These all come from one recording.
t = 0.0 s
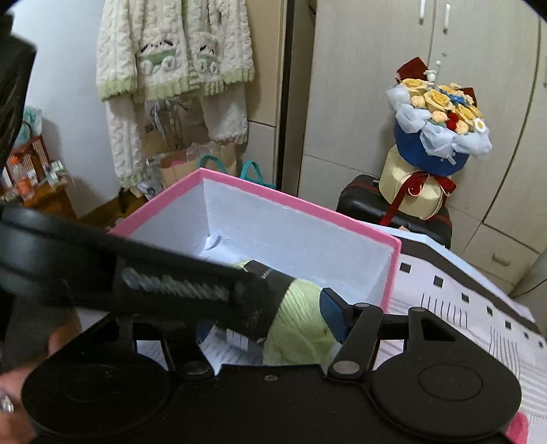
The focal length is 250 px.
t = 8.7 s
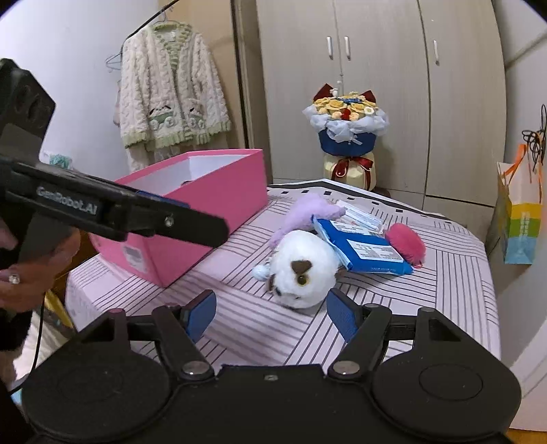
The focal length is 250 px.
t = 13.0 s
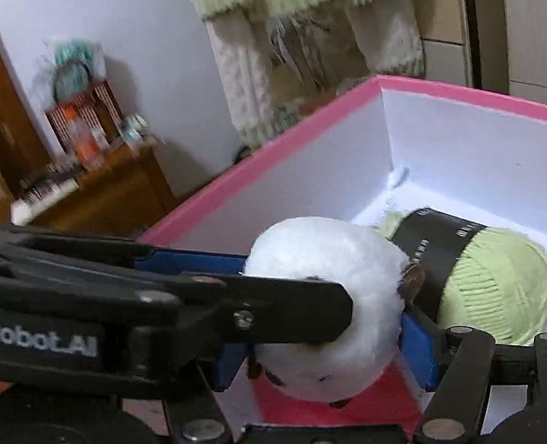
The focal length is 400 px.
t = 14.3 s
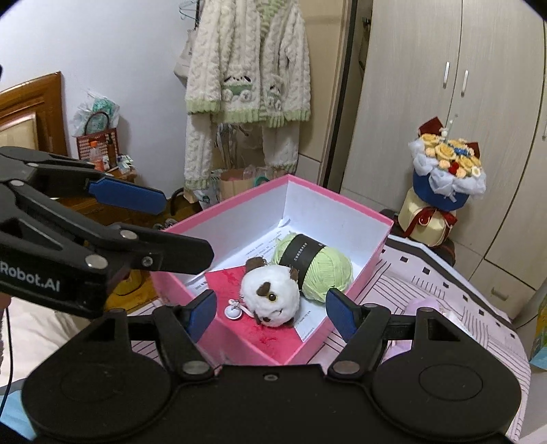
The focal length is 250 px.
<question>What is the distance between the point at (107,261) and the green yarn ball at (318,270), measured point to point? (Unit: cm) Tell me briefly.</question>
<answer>About 28.0 cm apart.</answer>
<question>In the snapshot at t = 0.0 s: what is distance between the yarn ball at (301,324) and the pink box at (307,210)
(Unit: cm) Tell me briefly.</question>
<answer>They're about 9.7 cm apart.</answer>
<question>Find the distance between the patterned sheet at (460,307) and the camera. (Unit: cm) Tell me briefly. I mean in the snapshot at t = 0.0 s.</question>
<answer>About 26.6 cm from the camera.</answer>
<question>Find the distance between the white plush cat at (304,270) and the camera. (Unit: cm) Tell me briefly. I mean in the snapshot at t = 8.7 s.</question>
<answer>The white plush cat at (304,270) sits about 22.7 cm away.</answer>
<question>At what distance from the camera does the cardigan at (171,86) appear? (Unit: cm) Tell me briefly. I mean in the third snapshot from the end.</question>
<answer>Somewhere near 95.8 cm.</answer>
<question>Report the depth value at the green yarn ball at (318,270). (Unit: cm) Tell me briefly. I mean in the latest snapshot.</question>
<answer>32.5 cm, roughly.</answer>
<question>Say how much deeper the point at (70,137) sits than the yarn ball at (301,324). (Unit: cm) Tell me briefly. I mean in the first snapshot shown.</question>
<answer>Approximately 74.6 cm.</answer>
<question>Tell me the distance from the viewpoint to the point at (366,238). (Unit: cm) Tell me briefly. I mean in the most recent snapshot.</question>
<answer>That's 39.7 cm.</answer>
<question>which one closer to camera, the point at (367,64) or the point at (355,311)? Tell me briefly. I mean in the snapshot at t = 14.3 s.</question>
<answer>Should be the point at (355,311).</answer>
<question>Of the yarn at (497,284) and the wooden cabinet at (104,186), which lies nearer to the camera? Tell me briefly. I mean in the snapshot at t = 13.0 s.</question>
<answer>Looks like the yarn.</answer>
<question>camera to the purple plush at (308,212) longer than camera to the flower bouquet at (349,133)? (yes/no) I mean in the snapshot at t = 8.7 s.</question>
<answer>no</answer>
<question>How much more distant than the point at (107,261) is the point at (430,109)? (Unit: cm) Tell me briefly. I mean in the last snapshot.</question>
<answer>The point at (430,109) sits 63.1 cm further back.</answer>
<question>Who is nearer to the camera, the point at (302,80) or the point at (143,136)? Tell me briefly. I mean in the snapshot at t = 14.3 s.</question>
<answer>The closer one is the point at (302,80).</answer>
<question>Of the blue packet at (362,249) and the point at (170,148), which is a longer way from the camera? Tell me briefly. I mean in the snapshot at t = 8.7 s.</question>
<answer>The point at (170,148) is farther.</answer>
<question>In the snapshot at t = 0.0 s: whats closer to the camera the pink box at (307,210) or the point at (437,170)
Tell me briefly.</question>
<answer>It looks like the pink box at (307,210) is nearer.</answer>
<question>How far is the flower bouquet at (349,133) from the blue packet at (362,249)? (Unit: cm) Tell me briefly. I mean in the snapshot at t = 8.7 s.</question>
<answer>They're about 56.2 cm apart.</answer>
